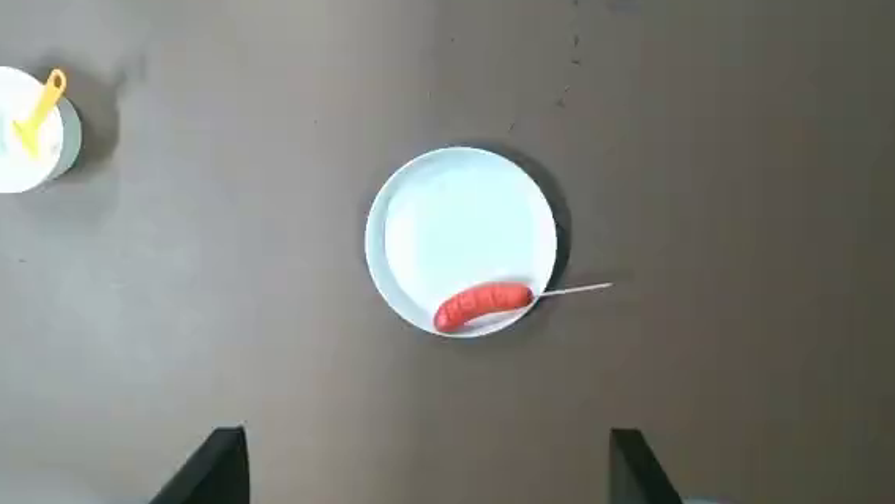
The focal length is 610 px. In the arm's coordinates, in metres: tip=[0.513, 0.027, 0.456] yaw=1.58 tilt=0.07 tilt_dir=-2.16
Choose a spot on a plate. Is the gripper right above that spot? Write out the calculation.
Plate: at (461, 179)
Spot straight below the gripper: (484, 240)
Gap right in the picture ~ -0.021 m
Gap up in the picture ~ 0.060 m
Picture right, in the arm's axes = (cos(yaw), sin(yaw)) = (cos(1.58), sin(1.58)) = (-0.009, 1.000)
Picture up, in the arm's axes = (-sin(yaw), cos(yaw)) = (-1.000, -0.009)
Move = gap right * picture right + gap up * picture up = -0.021 * (-0.009, 1.000) + 0.060 * (-1.000, -0.009) = (-0.060, -0.022) m
Target = tip + move = (0.513, 0.027) + (-0.060, -0.022) = (0.453, 0.005) m
Length of the move = sqrt((-0.060)**2 + (-0.022)**2) = 0.064 m
Lined up (within 0.02 m)? 0.064 >= 0.02, so no
